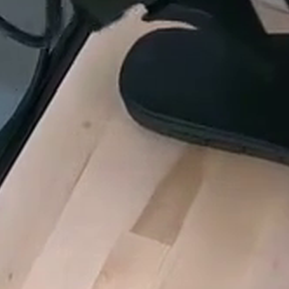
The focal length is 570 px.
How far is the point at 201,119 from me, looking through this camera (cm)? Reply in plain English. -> 36.5 centimetres, roughly.
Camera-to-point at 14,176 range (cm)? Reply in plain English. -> Its depth is about 41.8 centimetres.
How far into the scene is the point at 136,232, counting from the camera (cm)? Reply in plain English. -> Around 37.1 centimetres.
